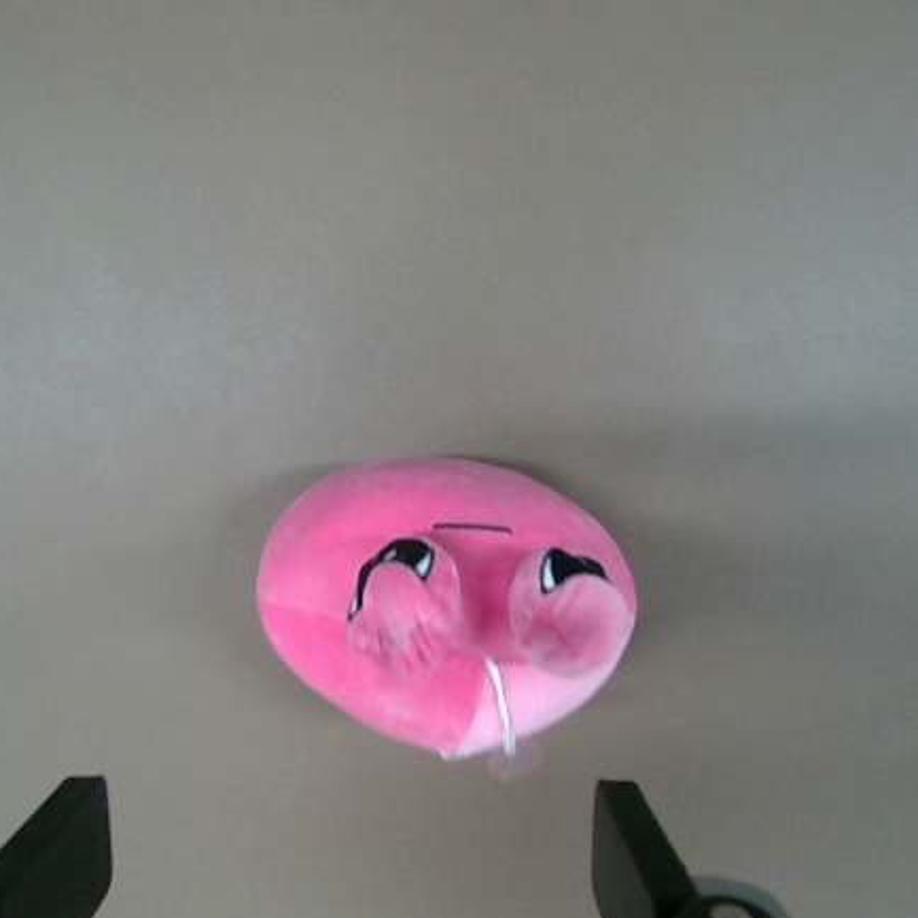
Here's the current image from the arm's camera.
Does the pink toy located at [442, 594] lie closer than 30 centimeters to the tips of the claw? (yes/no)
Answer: Yes.
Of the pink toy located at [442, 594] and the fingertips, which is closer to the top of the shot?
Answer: The pink toy located at [442, 594].
